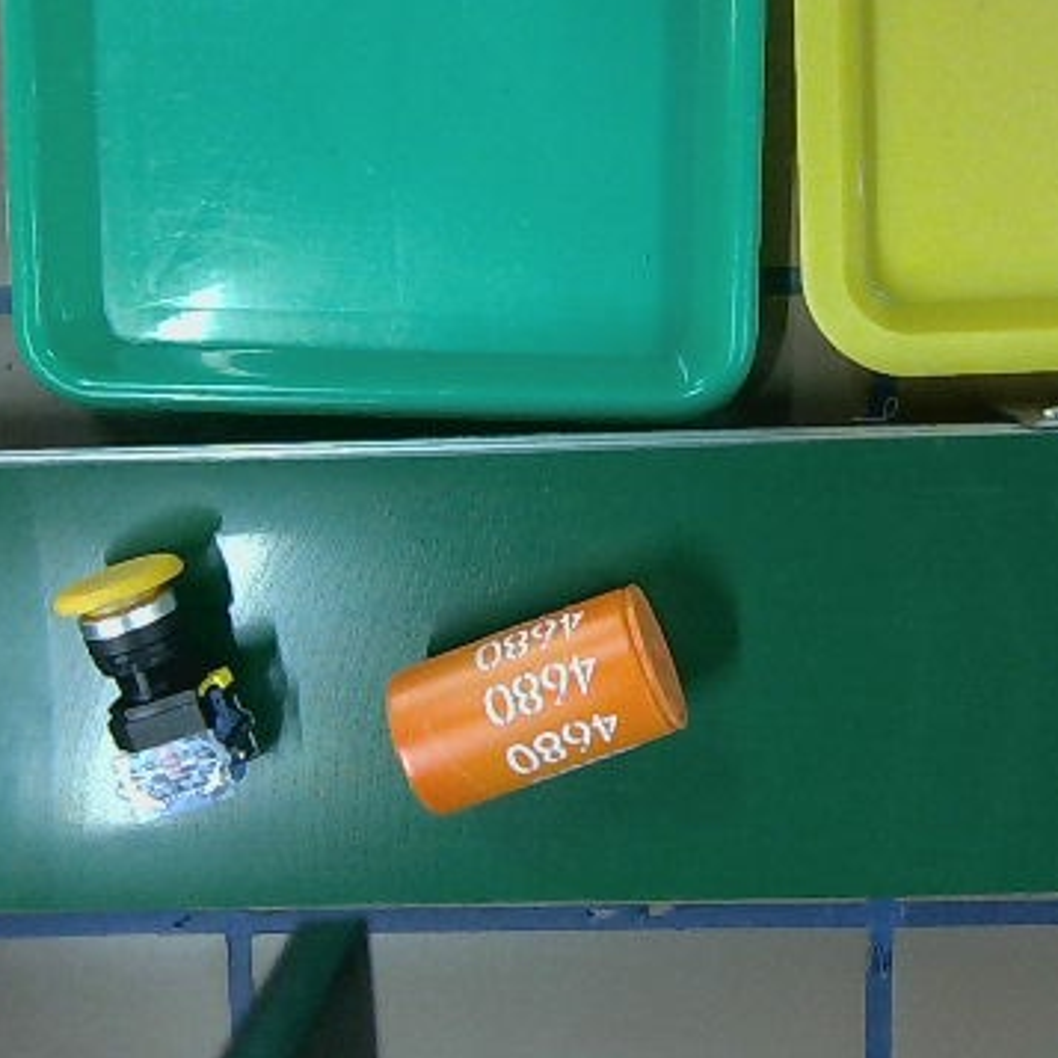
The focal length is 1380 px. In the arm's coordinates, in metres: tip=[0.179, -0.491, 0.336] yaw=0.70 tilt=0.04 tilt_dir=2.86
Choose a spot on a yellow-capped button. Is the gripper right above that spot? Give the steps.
Yellow-capped button: at (131, 579)
Spot straight below the gripper: (742, 561)
Offset right in the image ≈ -0.185 m
Offset up in the image ≈ 0.001 m
Image right, in the arm's axes = (cos(yaw), sin(yaw)) = (cos(0.70), sin(0.70)) = (0.765, 0.644)
Image up, in the arm's axes = (-sin(yaw), cos(yaw)) = (-0.644, 0.765)
Move = offset right × image right + offset up × image up = -0.185 × (0.765, 0.644) + 0.001 × (-0.644, 0.765) = (-0.142, -0.118) m
Target = tip + move = (0.179, -0.491) + (-0.142, -0.118) = (0.037, -0.609) m
Length of the move = √((-0.142)² + (-0.118)²) = 0.185 m
Lined up (within 0.02 m)? 0.185 ≥ 0.02, so no
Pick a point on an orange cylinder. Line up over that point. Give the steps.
Orange cylinder: at (567, 689)
Spot straight below the gripper: (742, 561)
Offset right in the image ≈ -0.053 m
Offset up in the image ≈ -0.033 m
Image right, in the arm's axes = (cos(yaw), sin(yaw)) = (cos(0.70), sin(0.70)) = (0.765, 0.644)
Image up, in the arm's axes = (-sin(yaw), cos(yaw)) = (-0.644, 0.765)
Move = offset right × image right + offset up × image up = -0.053 × (0.765, 0.644) + (-0.033) × (-0.644, 0.765) = (-0.019, -0.059) m
Target = tip + move = (0.179, -0.491) + (-0.019, -0.059) = (0.160, -0.550) m
Length of the move = √((-0.019)² + (-0.059)²) = 0.062 m
Lined up before the move (within 0.02 m)? 0.062 ≥ 0.02, so no
